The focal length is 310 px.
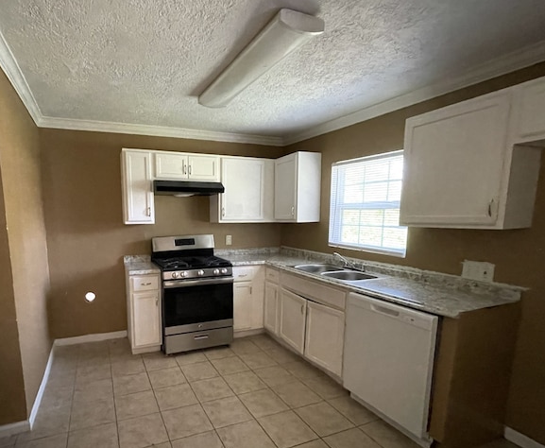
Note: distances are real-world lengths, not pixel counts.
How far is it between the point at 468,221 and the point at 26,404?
3165 mm

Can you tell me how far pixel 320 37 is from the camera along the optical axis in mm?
1755

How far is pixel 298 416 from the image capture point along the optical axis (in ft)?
7.44

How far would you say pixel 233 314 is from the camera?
352cm

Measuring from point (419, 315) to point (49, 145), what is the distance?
380 centimetres

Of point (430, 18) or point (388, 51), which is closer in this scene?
point (430, 18)

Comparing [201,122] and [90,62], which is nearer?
[90,62]

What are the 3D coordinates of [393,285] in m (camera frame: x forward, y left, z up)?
(2.43, -0.94, -0.49)

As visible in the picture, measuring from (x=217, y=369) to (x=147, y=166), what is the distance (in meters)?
2.23

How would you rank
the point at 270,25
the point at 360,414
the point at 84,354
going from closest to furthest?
the point at 270,25, the point at 360,414, the point at 84,354

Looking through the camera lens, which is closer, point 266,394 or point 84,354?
point 266,394

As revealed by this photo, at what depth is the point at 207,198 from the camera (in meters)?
3.97

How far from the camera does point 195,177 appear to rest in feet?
11.7

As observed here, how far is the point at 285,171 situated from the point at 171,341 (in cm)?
231

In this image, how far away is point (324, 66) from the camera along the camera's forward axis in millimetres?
2111

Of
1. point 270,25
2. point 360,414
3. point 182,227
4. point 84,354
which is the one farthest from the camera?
point 182,227

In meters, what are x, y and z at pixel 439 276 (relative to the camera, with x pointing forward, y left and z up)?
(2.42, -1.29, -0.41)

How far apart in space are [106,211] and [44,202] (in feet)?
1.92

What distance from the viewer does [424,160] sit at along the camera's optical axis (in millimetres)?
2249

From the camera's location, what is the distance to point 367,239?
310cm

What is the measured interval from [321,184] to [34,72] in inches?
109

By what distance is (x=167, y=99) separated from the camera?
8.89ft

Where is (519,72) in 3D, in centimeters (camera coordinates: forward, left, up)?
(200, -154, 94)
